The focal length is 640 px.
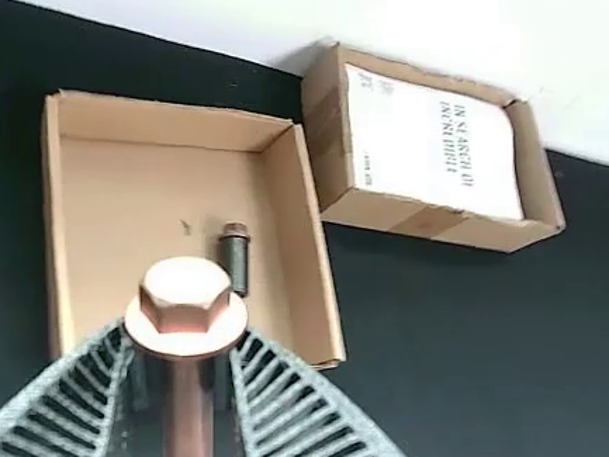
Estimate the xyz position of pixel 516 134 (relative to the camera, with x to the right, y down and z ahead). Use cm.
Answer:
(20.0, -8.9, 63.4)

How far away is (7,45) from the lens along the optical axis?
1.435ft

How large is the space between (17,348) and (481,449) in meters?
0.357

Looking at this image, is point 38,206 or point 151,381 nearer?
point 151,381

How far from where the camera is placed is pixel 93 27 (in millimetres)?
482

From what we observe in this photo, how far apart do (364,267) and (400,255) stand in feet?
0.136

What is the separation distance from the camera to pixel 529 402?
0.561 m

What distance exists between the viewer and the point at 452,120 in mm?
585

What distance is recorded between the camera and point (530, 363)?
579 millimetres

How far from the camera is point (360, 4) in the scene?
20.28 inches

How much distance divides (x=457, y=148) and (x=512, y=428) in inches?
9.36

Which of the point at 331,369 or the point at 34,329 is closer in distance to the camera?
the point at 34,329

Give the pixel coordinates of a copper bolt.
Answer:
(187, 433)

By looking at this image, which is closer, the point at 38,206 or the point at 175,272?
the point at 175,272

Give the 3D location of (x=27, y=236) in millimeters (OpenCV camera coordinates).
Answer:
(-178, 5, 396)

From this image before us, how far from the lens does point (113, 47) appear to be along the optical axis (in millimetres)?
485

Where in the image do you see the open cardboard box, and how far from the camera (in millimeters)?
[103,213], 427 millimeters

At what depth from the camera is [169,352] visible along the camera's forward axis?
0.112m

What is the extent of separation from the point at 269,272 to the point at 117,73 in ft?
0.625
